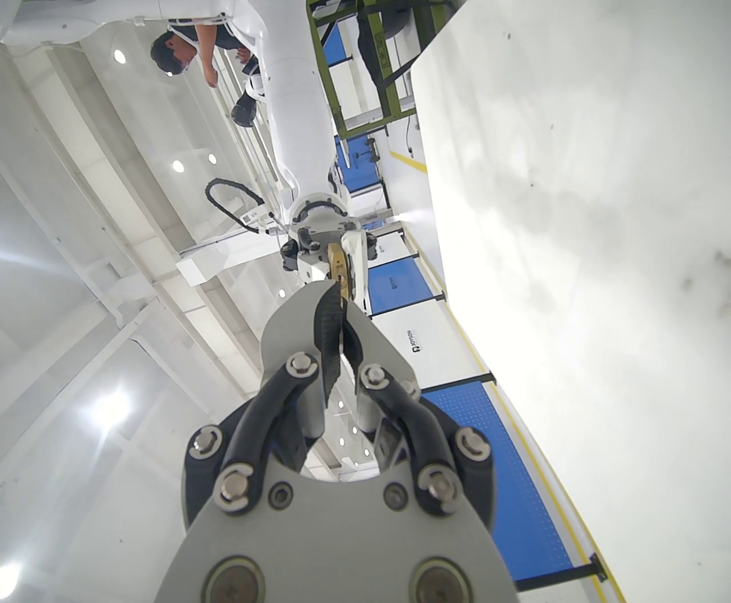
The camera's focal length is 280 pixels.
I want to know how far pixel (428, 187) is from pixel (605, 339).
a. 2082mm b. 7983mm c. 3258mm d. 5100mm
c
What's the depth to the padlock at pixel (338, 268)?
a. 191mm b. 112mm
a
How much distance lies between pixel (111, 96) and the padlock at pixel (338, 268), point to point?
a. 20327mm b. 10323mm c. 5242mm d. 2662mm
c
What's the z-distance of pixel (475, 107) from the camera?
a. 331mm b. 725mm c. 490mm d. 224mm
a
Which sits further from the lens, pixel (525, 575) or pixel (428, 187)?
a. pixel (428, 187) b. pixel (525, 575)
a
